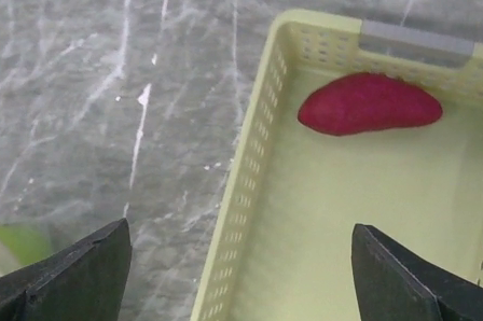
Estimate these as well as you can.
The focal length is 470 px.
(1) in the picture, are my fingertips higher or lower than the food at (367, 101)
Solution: Lower.
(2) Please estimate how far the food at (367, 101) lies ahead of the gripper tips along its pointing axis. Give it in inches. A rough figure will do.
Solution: Roughly 8 in.
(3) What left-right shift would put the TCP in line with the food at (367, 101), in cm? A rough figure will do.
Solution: 9 cm to the right.
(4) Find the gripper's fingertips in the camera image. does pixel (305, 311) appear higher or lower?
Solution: Lower.
